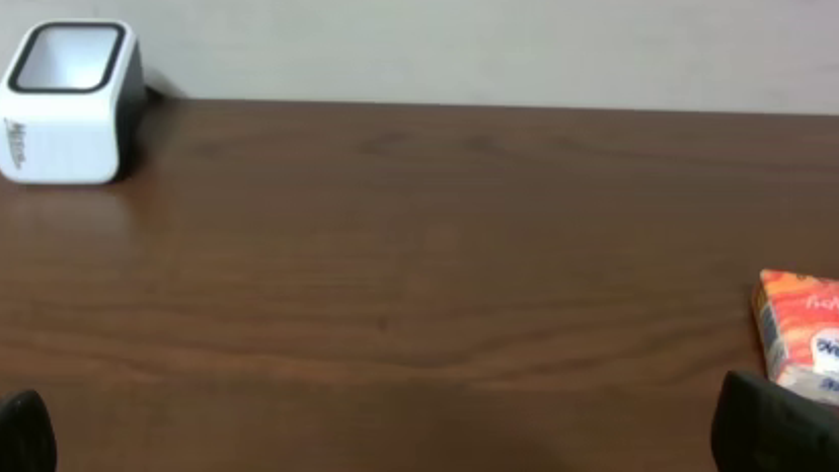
Q: Which side would I find the white box scanner on relative to my fingers, left or right?
A: Left
Q: Along the approach vector, what's the offset from the TCP to the white box scanner in meters?
A: 0.357 metres
